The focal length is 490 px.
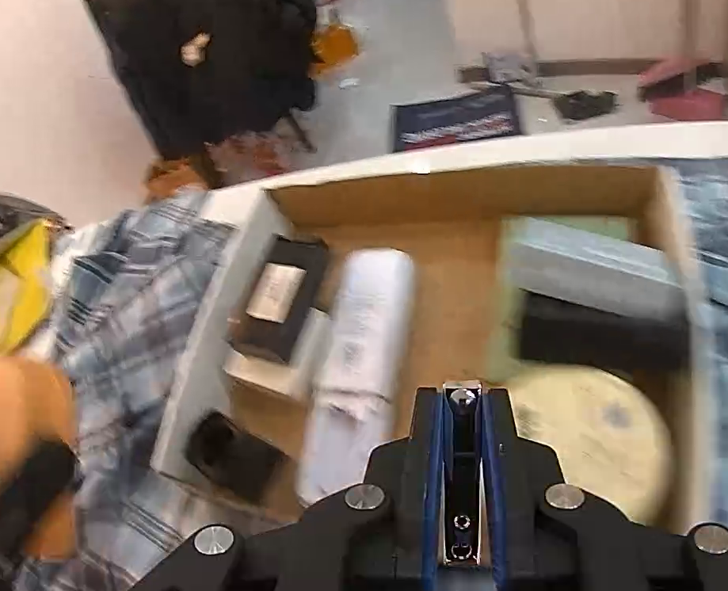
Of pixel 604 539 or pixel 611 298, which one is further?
pixel 611 298

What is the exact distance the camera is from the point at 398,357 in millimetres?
241

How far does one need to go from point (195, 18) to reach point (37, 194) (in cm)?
84.2

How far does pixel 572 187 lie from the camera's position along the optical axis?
22.9cm

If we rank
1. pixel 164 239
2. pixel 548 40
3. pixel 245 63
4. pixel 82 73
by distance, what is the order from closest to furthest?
pixel 164 239, pixel 245 63, pixel 548 40, pixel 82 73

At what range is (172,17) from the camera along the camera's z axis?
113.1 centimetres

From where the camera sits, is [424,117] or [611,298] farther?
[424,117]

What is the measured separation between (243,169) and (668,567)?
1896 mm

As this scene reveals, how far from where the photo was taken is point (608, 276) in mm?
160

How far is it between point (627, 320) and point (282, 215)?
0.739 ft

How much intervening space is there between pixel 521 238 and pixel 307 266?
116 mm

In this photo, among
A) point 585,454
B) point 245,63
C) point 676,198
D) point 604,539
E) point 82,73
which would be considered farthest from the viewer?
point 82,73

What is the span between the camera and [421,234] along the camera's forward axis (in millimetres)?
278

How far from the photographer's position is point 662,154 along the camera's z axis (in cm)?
26.0

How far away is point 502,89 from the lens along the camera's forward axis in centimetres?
150.6

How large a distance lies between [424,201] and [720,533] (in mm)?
233

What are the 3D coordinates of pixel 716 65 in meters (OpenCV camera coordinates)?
(1.101, -0.751, 1.130)

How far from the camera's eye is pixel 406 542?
7.1 centimetres

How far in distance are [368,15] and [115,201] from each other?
1618 millimetres

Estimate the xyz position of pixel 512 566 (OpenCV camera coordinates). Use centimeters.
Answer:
(2.1, 4.3, 6.5)

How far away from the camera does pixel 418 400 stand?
0.115m

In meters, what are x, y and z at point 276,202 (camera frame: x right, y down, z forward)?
(-0.057, -0.058, 0.305)
